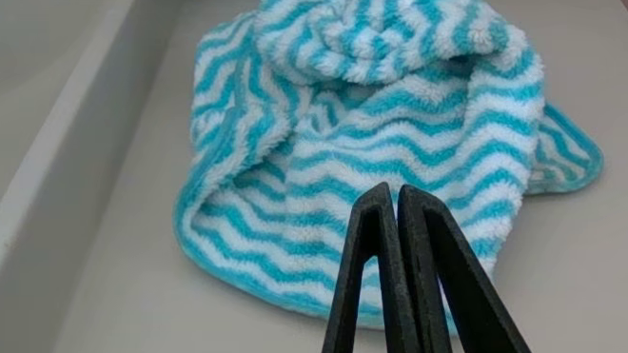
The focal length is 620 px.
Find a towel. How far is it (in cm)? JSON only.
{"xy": [368, 85], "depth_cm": 33.8}
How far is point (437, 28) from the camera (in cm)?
30.8
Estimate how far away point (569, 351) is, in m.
0.278
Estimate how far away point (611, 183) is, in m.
0.347
